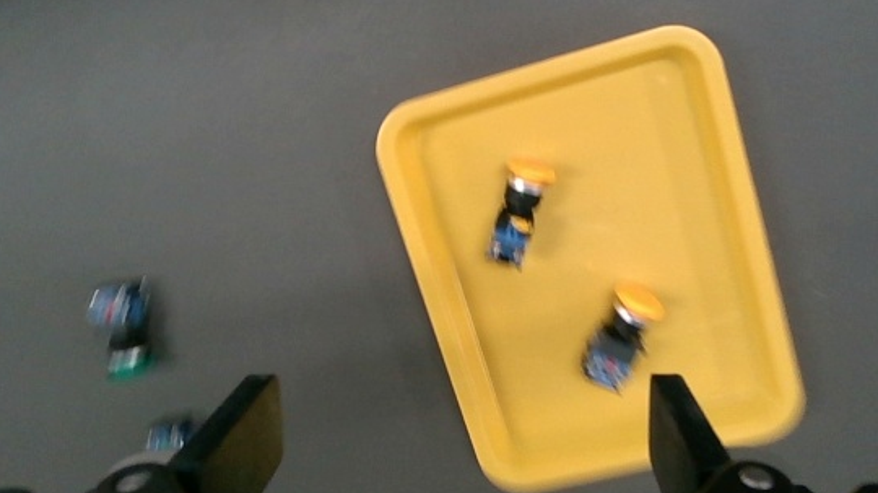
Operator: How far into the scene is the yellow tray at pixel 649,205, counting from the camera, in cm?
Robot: 51.0
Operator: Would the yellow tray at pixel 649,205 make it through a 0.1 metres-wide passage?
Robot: No
